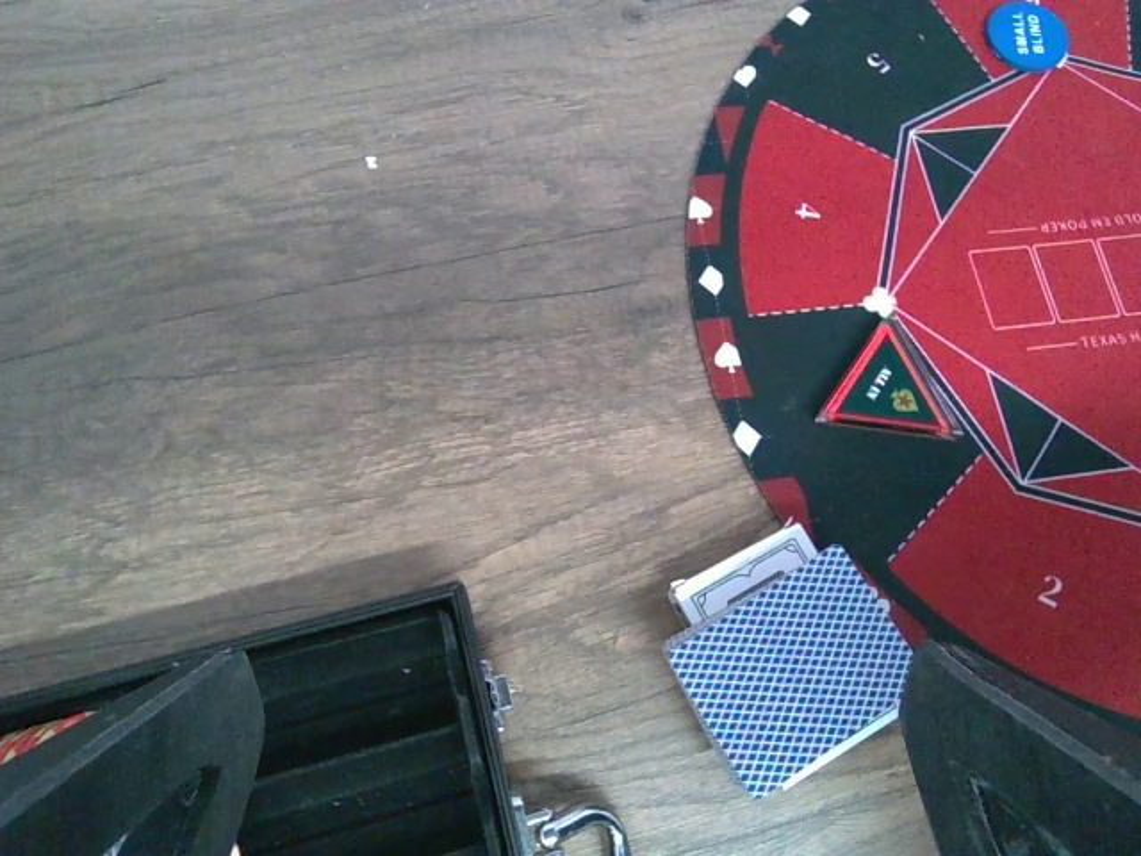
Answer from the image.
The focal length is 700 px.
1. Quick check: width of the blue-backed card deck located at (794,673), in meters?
Somewhere near 0.086 m.
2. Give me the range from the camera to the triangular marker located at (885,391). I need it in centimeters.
I'd estimate 34.1 cm.
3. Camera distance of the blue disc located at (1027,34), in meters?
The camera is 0.411 m from the blue disc located at (1027,34).
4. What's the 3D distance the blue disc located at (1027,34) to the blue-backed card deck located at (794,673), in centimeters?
About 40.3 cm, straight-line.
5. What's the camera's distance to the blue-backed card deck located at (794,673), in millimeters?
Maybe 271 mm.
